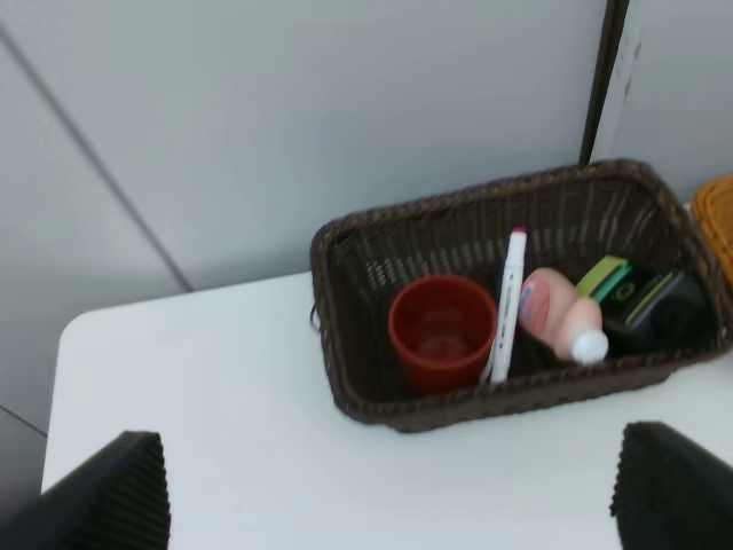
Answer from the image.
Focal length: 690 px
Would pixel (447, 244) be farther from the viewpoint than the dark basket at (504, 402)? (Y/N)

Y

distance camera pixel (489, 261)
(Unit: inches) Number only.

26

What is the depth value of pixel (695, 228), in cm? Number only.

56

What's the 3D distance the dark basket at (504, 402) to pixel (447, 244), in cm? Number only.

19

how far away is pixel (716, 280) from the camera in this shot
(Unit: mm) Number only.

524

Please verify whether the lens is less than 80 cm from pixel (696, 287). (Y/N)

Y

